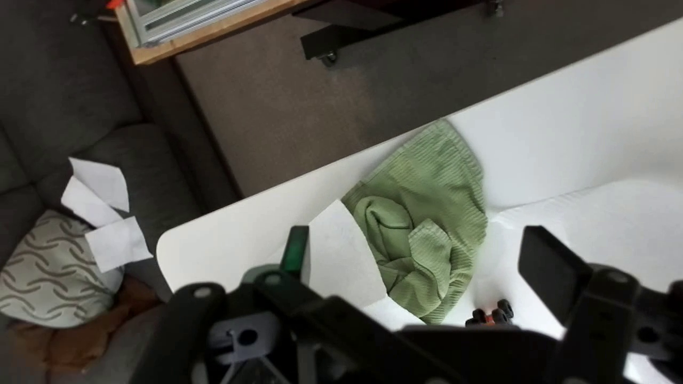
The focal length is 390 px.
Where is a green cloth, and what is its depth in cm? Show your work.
Pixel: (413, 204)
Edge pixels: (382, 163), (471, 273)
Span in the image = sqrt((471 - 382)^2 + (273 - 163)^2) = 141 px
Physical span ≈ 20.5 cm
Depth = focal length * physical span / span in the image = 390 * 20.5 / 141 = 56.7 cm
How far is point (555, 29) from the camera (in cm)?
112.9
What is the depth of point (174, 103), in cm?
156.2
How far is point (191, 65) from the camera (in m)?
1.66
